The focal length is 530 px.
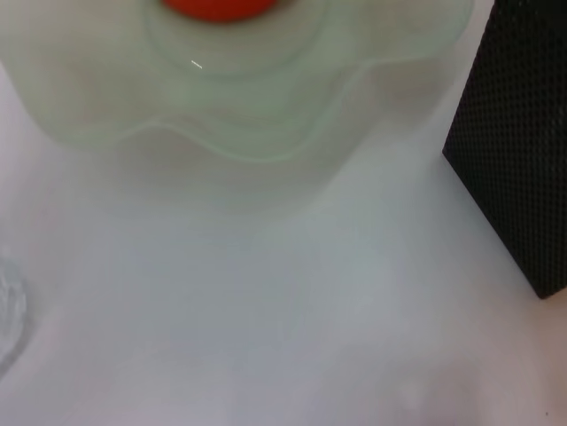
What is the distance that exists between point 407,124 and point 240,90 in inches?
2.99

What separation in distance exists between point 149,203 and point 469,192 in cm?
13.4

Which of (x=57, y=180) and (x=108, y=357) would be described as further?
(x=57, y=180)

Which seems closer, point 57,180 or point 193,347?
point 193,347

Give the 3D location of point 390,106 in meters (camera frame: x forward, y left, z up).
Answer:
(0.235, -0.044, 0.047)

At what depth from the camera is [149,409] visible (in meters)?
0.20

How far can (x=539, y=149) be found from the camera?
0.507 ft

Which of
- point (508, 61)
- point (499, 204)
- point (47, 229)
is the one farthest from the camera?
point (47, 229)

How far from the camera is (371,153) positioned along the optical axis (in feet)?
0.75

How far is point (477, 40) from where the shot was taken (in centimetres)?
24.1

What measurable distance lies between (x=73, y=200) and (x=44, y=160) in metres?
0.03

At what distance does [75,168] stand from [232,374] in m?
0.12

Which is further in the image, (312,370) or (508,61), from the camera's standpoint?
(312,370)

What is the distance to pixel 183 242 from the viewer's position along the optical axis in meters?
0.23

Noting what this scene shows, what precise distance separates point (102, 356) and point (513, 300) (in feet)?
0.52

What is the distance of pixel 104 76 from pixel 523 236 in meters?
0.19

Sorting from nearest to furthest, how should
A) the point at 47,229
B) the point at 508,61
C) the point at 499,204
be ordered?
the point at 508,61
the point at 499,204
the point at 47,229

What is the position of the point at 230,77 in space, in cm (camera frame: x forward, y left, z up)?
(24.7, 2.7, 6.3)

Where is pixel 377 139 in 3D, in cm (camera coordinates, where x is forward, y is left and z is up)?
(23.1, -3.8, 3.2)

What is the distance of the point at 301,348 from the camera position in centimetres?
20.6

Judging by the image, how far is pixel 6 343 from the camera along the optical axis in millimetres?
206

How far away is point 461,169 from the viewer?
0.21 m

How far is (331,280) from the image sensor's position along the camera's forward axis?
8.38 inches
